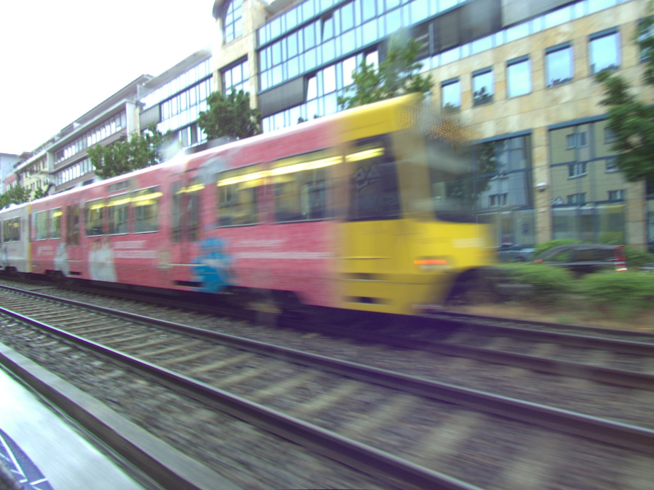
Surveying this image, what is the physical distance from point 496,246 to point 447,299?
0.87 m

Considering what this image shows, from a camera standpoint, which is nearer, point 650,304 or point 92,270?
point 650,304

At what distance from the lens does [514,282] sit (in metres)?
5.67

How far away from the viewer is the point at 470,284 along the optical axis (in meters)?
4.92

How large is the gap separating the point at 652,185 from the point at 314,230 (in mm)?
15650

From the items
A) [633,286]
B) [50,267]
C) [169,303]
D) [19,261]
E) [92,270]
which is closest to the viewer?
[633,286]

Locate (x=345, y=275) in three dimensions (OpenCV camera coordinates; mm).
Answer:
(276, 443, 6072)

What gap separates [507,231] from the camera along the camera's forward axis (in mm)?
4789

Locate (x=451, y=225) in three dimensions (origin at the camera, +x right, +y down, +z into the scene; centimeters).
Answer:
(155, -24, 507)

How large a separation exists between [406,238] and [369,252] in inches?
23.9

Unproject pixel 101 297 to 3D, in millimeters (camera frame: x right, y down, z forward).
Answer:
(-7018, 1592, 12752)

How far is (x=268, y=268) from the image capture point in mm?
7214

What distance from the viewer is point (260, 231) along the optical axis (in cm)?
733

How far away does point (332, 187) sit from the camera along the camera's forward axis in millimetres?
7374

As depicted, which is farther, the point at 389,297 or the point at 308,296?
the point at 308,296

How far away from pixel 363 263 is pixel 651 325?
4478 mm

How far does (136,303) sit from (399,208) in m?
8.66

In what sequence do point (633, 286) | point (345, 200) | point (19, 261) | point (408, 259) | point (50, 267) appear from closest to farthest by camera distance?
point (408, 259), point (345, 200), point (633, 286), point (50, 267), point (19, 261)

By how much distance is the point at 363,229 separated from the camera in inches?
230

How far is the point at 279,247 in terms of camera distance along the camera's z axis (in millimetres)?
6996

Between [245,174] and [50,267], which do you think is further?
[50,267]

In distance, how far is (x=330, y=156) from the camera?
879 centimetres

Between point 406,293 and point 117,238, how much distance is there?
360 inches
